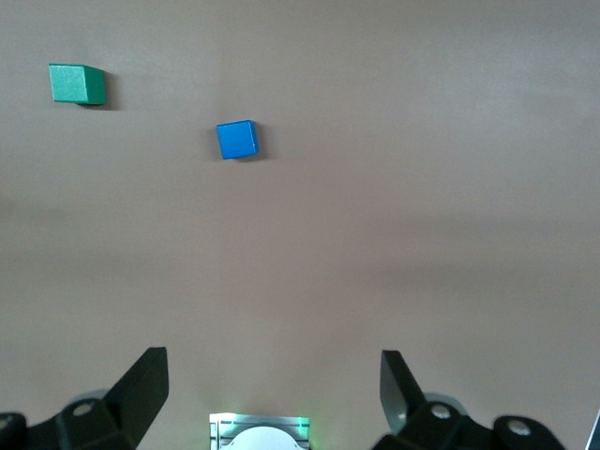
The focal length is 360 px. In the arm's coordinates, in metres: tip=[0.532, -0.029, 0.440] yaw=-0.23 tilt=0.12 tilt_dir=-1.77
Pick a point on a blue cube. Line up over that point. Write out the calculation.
Blue cube: pixel (238, 141)
Where the gripper would land: (291, 199)
Gap right in the picture ≈ -0.074 m
Gap up in the picture ≈ 0.094 m
Picture right, in the arm's axes = (cos(yaw), sin(yaw)) = (cos(-0.23), sin(-0.23)) = (0.974, -0.228)
Picture up, in the arm's axes = (-sin(yaw), cos(yaw)) = (0.228, 0.974)
Move = gap right × picture right + gap up × picture up = -0.074 × (0.974, -0.228) + 0.094 × (0.228, 0.974) = (-0.051, 0.108) m
New position = tip + move = (0.532, -0.029) + (-0.051, 0.108) = (0.481, 0.079) m
Length of the move = √((-0.051)² + 0.108²) = 0.119 m
Lined up before moving (within 0.02 m)? 0.119 ≥ 0.02, so no
